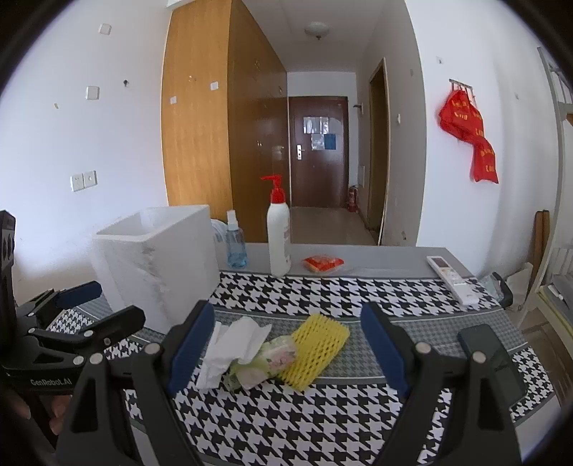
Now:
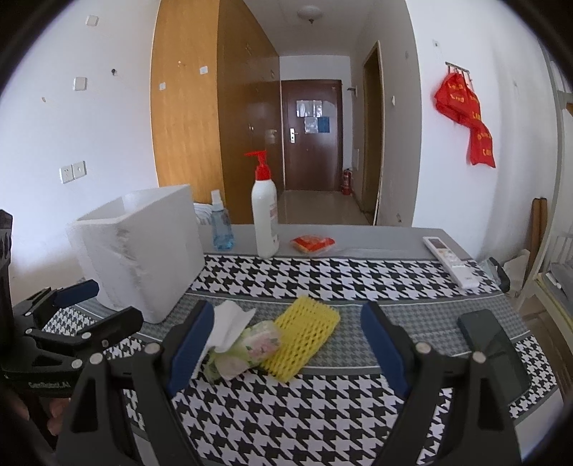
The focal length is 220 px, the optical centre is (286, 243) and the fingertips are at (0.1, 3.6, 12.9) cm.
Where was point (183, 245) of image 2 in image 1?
[202, 263]
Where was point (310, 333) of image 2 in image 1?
[323, 347]
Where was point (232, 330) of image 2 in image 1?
[252, 344]
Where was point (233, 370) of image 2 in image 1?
[253, 380]
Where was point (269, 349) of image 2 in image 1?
[287, 361]
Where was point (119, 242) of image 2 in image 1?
[144, 260]
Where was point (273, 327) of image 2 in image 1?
[290, 341]
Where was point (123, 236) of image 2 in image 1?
[149, 254]
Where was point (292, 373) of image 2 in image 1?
[306, 383]
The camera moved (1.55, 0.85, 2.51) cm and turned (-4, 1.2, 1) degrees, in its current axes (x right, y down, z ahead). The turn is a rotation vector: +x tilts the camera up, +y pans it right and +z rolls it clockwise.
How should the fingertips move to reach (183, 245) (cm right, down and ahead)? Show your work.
Same point in image 1: (202, 263)
Lens distortion: too large to triangulate
Estimated depth ~ 33.2 cm
Right of the camera ~ -16.8 cm
Down from the camera ~ 0.2 cm
Offset = (right, down, depth) - fingertips = (-16.8, 0.2, 33.2) - (0.1, 3.6, 12.9) = (-16.9, -3.4, 20.3) cm
Is that point where the fingertips would close? no
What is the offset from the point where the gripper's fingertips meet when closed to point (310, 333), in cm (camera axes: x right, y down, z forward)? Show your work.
Same point in image 1: (323, 347)
Lens distortion: small
With the camera's turn undone = (323, 347) rotated by (4, -1.2, -1) degrees = (319, 328)
Shift in x = 319 - 310 = 9 px, too small to triangulate
Estimated depth ~ 23.9 cm
Right of the camera ~ 2.8 cm
Down from the camera ~ 10.3 cm
Offset = (right, down, depth) - fingertips = (2.8, 10.3, 23.9) - (0.1, 3.6, 12.9) = (2.7, 6.7, 11.0) cm
Is that point where the fingertips would close? no
